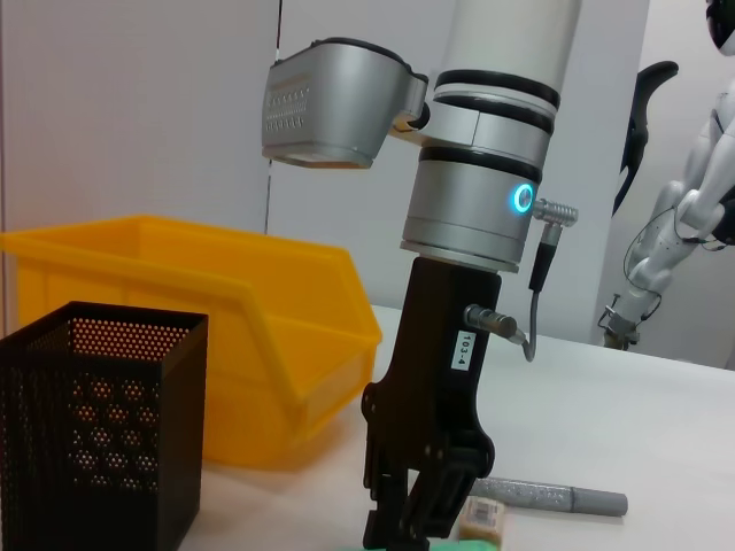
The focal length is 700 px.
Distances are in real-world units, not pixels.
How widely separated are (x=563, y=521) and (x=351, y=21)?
589 millimetres

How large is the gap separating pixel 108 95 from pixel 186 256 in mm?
146

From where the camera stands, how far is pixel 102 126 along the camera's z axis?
0.567 m

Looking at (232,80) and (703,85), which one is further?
(703,85)

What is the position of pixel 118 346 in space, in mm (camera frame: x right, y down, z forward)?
(-125, 35, 365)

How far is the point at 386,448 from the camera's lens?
1.032 ft

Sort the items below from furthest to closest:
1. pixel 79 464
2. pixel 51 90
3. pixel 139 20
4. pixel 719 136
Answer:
pixel 719 136 → pixel 139 20 → pixel 51 90 → pixel 79 464

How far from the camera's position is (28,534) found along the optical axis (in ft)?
1.032

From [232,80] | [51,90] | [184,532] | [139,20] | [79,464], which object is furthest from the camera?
[232,80]

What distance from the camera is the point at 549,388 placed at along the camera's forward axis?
2.019 feet

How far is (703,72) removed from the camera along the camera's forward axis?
86.63 inches

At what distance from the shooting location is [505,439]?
508 mm

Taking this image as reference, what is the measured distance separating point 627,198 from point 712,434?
1.938 m

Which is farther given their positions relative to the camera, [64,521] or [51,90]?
[51,90]

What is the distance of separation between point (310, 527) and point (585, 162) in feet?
1.752

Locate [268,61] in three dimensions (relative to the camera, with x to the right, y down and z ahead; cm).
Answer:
(-10.5, -24.9, 80.7)

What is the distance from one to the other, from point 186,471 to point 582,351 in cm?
49.6

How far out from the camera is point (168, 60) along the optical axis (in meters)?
0.633

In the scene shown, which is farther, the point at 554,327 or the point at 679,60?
the point at 679,60

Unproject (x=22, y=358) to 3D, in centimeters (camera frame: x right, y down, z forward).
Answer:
(-14.1, 3.4, 29.5)

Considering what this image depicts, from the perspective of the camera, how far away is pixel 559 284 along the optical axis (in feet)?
2.594

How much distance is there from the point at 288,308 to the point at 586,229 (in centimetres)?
39.7

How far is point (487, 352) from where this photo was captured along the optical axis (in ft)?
2.282
